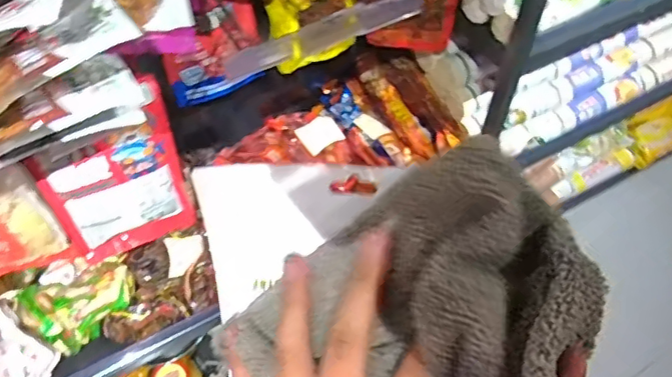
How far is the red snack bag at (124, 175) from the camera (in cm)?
82.0
